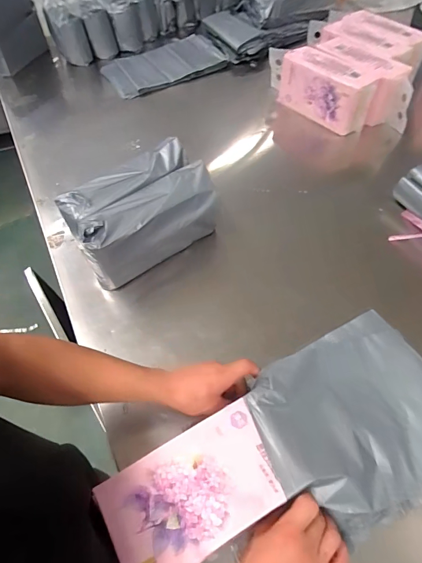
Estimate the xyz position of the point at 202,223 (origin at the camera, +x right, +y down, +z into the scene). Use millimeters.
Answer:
(-20, -118, 742)

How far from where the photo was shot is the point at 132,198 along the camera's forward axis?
69.0 cm

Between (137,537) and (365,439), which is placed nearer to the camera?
(137,537)

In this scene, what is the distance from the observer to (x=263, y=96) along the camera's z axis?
3.887 feet

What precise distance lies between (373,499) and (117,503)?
1.046ft

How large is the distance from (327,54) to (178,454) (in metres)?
1.037

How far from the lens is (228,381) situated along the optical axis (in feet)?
1.752

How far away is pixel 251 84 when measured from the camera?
4.031 feet

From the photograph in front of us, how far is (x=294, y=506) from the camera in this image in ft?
1.463

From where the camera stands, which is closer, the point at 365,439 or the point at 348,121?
the point at 365,439

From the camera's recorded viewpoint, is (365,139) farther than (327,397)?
Yes

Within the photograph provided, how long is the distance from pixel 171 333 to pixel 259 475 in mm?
291

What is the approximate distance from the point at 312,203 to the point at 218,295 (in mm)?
332

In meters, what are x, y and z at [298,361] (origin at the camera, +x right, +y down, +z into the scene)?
(0.130, 0.120, 0.567)

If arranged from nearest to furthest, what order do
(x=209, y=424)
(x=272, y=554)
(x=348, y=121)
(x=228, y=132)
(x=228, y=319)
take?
(x=272, y=554) → (x=209, y=424) → (x=228, y=319) → (x=348, y=121) → (x=228, y=132)

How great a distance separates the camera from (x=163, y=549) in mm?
416

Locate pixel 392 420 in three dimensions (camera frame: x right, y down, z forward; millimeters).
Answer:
(259, 200, 554)

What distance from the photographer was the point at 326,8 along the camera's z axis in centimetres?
130.9

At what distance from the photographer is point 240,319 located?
69.5 cm

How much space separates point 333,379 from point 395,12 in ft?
5.506

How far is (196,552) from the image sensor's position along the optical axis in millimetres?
421

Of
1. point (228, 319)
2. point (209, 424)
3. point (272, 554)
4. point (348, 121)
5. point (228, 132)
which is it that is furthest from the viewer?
point (228, 132)

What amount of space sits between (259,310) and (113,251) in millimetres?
294
